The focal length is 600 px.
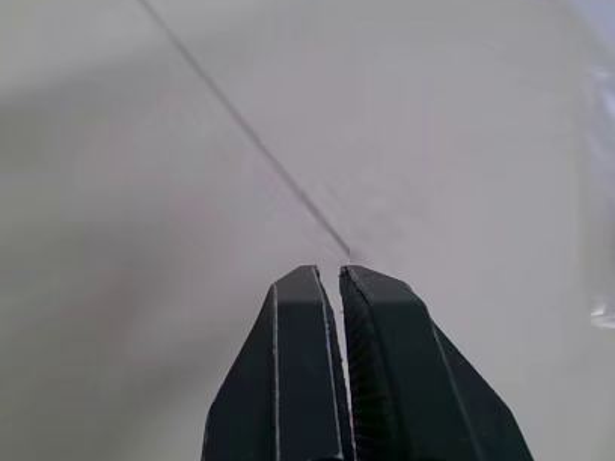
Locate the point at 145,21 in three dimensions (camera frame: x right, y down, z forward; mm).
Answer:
(-79, -102, 286)

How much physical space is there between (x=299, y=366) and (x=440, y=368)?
16mm

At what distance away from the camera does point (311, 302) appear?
7.9cm

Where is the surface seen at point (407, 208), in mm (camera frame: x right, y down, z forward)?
(54, -12, 336)

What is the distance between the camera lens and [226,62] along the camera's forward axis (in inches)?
12.08

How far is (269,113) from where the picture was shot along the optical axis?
0.31 metres

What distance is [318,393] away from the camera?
0.07 meters

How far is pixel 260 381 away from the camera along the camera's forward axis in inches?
2.68

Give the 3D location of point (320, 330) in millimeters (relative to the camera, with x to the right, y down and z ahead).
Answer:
(1, 12, 74)

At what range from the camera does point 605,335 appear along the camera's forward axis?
0.39m

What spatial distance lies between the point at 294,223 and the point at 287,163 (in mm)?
35

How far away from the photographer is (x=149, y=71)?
0.27m

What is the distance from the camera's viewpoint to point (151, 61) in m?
0.28

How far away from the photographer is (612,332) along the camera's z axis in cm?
39.6
